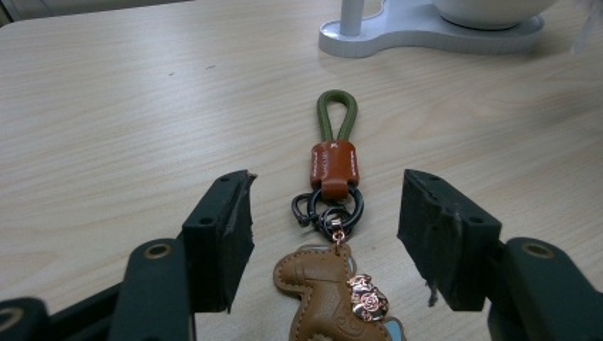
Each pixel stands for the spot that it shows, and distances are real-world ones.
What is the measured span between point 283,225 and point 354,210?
0.035 meters

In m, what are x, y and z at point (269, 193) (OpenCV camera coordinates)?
(-0.016, 0.013, 0.164)

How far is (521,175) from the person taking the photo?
17.9 cm

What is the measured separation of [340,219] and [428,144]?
0.090 meters

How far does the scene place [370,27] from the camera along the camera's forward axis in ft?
0.979

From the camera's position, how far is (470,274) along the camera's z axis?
7.0cm

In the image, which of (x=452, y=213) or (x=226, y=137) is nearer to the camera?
(x=452, y=213)

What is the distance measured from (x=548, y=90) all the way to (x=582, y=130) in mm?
55

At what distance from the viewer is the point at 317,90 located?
9.57 inches

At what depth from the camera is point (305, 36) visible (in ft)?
1.050

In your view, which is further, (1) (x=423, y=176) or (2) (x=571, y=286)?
(1) (x=423, y=176)

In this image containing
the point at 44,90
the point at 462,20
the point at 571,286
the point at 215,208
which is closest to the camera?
the point at 571,286

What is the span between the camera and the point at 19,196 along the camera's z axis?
0.515 ft

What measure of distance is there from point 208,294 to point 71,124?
0.194m

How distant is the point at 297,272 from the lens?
0.127 metres

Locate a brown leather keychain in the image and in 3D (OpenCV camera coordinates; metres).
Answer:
(334, 299), at (0.013, 0.050, 0.118)

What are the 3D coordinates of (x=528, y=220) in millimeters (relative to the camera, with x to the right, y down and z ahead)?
(116, 26, 156)

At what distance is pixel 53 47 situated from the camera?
0.941ft
